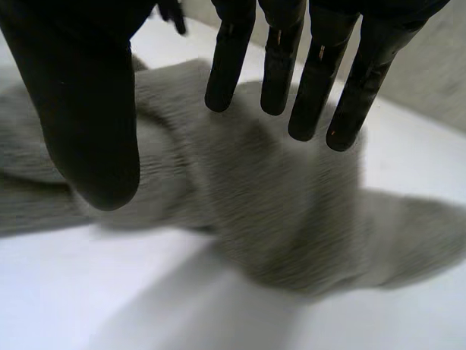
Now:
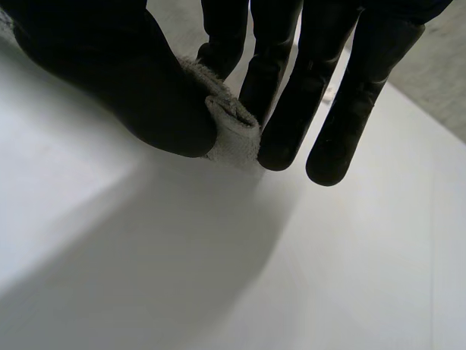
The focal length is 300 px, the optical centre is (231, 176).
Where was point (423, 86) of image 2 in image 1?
out of view
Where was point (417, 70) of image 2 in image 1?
out of view
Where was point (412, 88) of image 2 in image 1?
out of view
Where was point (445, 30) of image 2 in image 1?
out of view
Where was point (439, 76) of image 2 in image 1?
out of view
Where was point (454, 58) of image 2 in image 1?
out of view
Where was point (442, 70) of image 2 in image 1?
out of view
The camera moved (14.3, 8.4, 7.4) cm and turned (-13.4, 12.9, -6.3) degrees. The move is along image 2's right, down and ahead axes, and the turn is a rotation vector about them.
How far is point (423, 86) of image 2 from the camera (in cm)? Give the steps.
In image 1: out of view, so can't triangulate
Estimated depth ≈ 56.8 cm
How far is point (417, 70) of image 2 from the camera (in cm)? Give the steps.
In image 1: out of view, so can't triangulate
Estimated depth ≈ 56.2 cm
